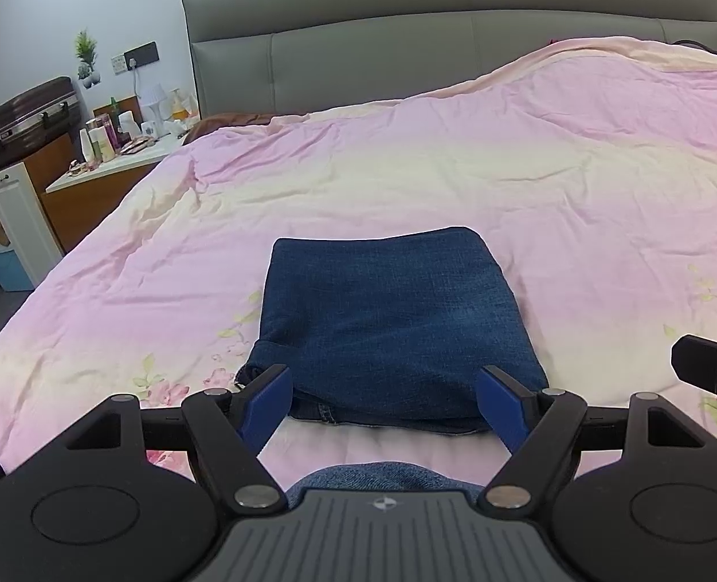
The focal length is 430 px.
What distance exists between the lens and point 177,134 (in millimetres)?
1370

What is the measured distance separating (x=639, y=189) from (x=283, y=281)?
564mm

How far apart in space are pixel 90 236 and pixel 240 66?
819 millimetres

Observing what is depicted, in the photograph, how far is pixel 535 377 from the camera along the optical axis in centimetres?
33.4

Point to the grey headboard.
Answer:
(457,20)

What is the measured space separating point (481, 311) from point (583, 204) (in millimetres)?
303

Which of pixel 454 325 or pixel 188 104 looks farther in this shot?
pixel 188 104

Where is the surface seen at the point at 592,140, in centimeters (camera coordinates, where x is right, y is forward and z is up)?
(45.1, 69.9, 29.0)

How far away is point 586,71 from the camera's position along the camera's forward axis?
2.714ft

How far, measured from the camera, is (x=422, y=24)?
41.52 inches

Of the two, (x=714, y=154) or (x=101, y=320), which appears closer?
(x=101, y=320)

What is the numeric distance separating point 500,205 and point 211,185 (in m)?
0.559

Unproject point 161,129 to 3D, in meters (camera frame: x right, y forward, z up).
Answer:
(-0.766, 1.424, 0.605)

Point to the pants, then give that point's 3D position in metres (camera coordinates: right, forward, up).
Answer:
(391, 329), at (0.030, 0.398, -0.036)

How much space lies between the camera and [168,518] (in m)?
0.054

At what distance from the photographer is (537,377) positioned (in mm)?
333

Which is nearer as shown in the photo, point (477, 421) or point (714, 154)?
point (477, 421)

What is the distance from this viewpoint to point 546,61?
36.08 inches

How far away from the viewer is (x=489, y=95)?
2.985 feet
